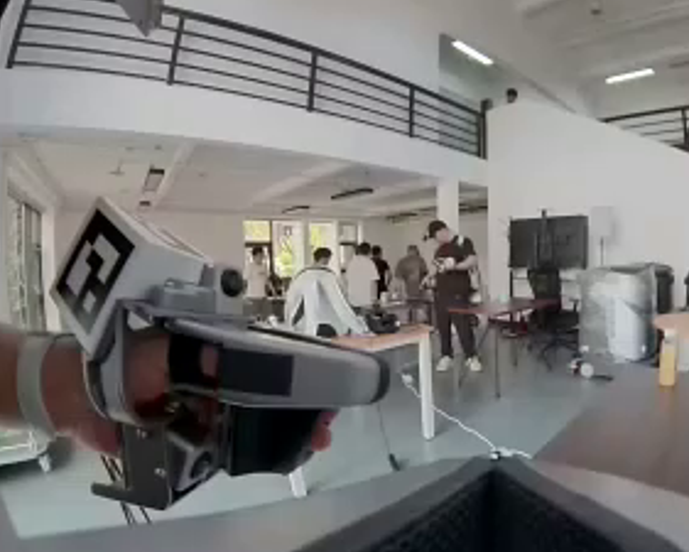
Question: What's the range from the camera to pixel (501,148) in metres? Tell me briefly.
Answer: Its depth is about 5.20 m.

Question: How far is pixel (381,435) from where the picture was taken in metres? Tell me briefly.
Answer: It's roughly 2.43 m from the lens.

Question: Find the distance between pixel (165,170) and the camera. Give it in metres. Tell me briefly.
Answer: About 4.62 m.

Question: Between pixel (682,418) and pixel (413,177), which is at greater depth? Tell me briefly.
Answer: The more distant is pixel (413,177).

